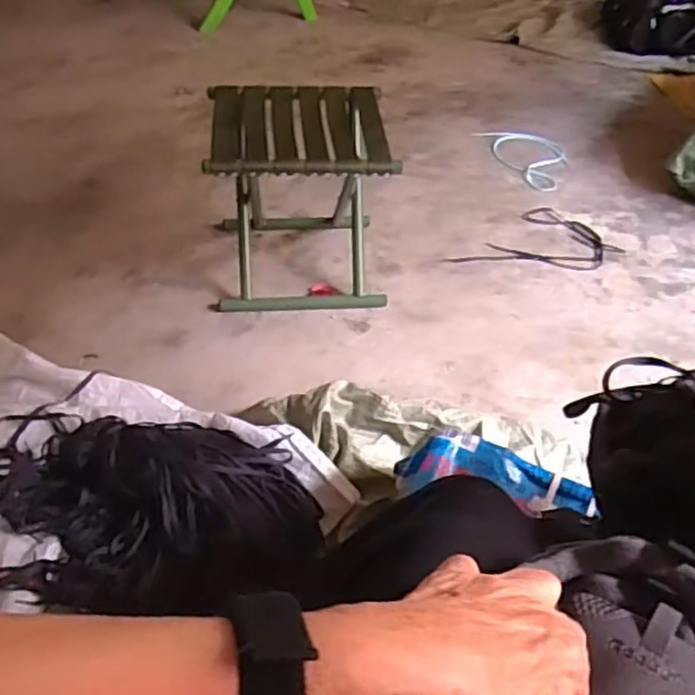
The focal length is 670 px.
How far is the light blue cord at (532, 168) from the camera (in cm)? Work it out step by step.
Edges: (481, 132), (554, 191)
Actual span ≈ 23.1 cm
Span in the image = sqrt((554 - 481)^2 + (191 - 132)^2) = 94 px
Depth = focal length * actual span / span in the image = 670 * 23.1 / 94 = 164.6 cm
